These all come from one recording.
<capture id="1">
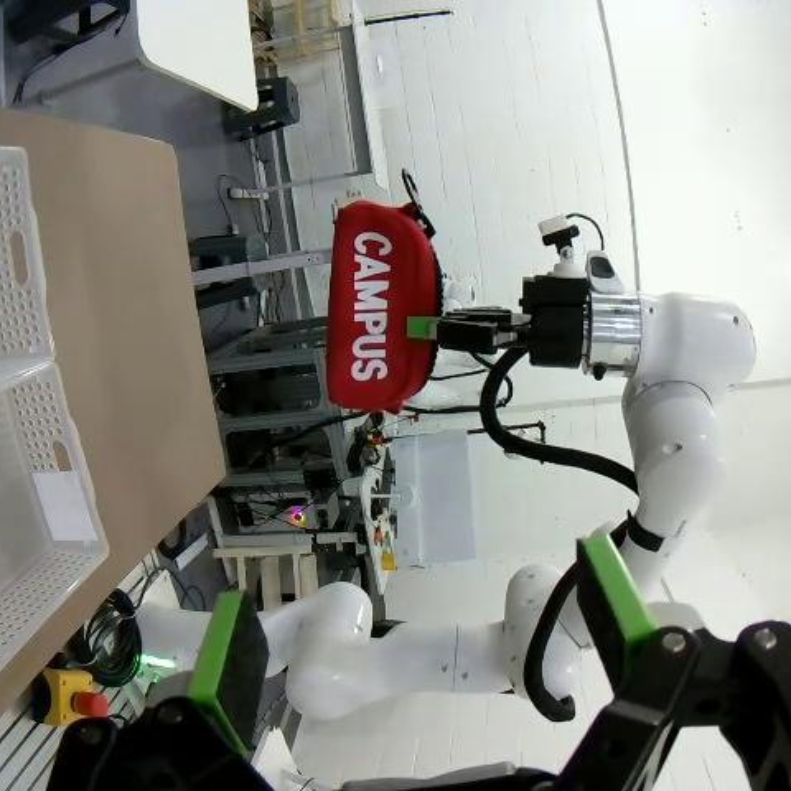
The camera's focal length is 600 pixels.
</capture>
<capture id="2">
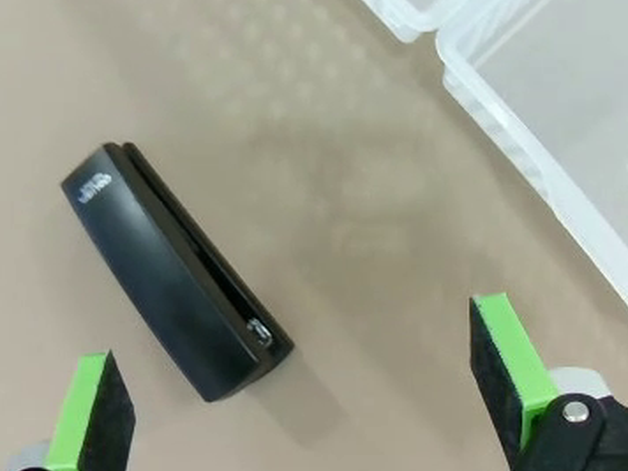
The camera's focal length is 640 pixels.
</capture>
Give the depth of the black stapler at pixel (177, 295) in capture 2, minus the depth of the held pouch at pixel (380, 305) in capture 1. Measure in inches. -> -13.5
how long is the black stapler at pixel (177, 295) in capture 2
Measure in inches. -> 4.4
